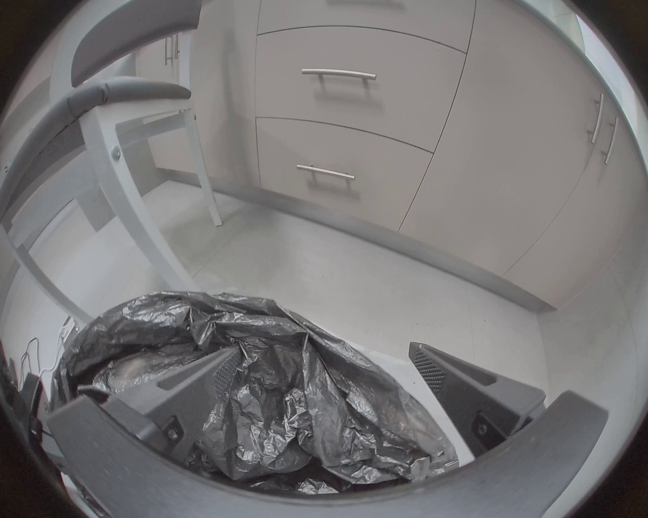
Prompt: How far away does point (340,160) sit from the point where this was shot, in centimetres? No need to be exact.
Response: 39cm

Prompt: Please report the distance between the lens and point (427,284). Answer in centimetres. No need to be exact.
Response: 50cm

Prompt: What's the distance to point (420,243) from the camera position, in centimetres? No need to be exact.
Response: 53cm

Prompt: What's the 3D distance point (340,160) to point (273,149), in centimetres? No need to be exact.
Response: 19cm

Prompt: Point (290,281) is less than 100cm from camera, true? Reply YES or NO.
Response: YES

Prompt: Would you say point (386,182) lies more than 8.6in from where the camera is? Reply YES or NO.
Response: YES

